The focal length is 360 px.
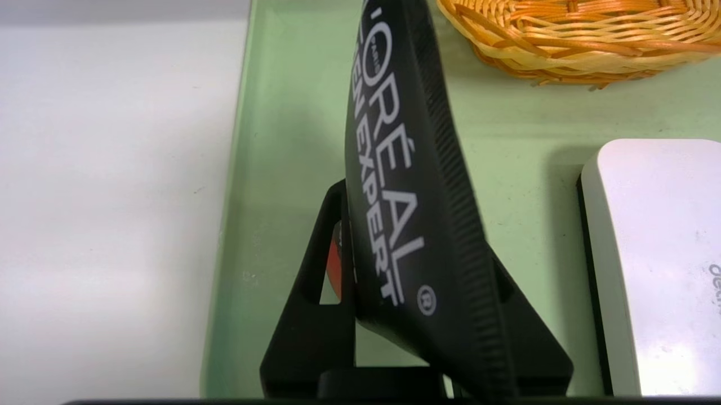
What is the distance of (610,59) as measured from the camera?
148 millimetres

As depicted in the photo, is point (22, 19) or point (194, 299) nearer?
point (194, 299)

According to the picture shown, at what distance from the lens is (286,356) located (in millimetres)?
71

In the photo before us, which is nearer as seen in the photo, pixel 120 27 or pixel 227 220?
pixel 227 220

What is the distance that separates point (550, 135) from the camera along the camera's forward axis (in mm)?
182

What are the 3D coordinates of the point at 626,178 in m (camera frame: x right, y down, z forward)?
(0.108, -0.011, 0.145)

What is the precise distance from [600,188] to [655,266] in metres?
0.035

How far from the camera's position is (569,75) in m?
0.180

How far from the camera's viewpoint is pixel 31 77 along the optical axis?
207 mm

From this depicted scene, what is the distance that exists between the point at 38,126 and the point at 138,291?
11.4 cm

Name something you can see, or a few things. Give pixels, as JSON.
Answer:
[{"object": "dark packet", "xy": [405, 186]}]

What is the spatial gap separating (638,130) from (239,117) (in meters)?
0.205

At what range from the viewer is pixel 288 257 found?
0.170 metres

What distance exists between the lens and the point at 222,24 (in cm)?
21.2

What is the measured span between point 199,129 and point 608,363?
8.71 inches

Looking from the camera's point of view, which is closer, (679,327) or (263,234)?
(679,327)

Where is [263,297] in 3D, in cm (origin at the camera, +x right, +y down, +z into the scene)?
(-4.4, 4.2, 16.5)

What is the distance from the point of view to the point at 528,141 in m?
0.182
